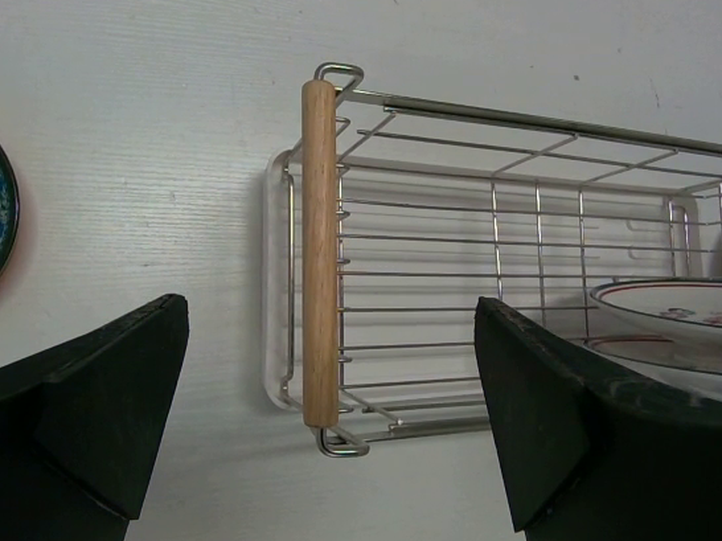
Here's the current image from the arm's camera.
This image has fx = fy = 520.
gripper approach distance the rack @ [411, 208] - 8.5 inches
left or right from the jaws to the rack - Right
